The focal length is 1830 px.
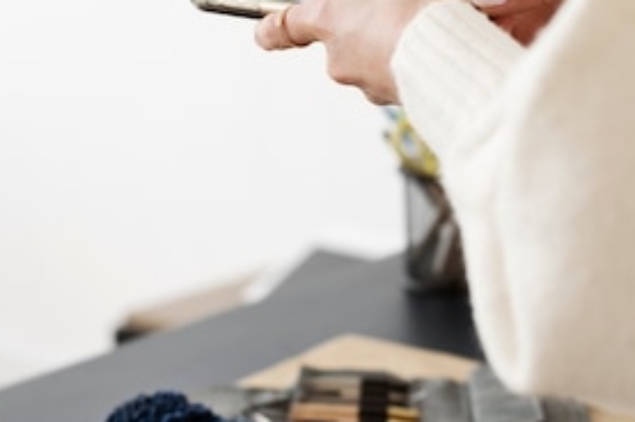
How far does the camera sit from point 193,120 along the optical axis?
2.97 m

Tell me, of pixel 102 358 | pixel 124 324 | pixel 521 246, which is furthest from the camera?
pixel 124 324

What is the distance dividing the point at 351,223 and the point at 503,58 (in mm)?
2082

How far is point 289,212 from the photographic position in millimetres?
2870

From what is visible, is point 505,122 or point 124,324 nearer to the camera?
point 505,122

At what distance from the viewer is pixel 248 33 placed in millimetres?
2811

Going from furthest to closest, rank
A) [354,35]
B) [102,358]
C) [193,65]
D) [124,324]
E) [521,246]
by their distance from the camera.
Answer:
[193,65] → [124,324] → [102,358] → [354,35] → [521,246]

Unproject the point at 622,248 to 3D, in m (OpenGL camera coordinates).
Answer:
(0.11, -0.01, -0.63)

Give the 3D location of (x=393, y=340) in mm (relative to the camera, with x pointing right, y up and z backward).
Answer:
(68, -116, -1638)

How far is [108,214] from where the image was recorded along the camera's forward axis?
3.17 meters

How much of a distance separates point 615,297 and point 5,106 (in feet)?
9.04

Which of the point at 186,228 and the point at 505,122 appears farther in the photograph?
the point at 186,228

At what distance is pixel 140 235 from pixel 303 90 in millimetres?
495

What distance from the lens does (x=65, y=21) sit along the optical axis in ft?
10.3

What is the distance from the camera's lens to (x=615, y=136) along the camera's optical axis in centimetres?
63

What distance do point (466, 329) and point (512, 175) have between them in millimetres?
1029

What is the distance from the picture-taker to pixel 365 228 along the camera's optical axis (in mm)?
2801

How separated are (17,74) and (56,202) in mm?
239

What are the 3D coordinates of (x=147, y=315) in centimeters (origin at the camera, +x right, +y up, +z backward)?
(-22, -14, -238)

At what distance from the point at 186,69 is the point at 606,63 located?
2347 millimetres

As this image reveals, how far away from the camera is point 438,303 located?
1746 millimetres

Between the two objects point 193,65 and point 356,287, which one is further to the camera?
point 193,65

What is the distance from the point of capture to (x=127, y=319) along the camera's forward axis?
2367mm
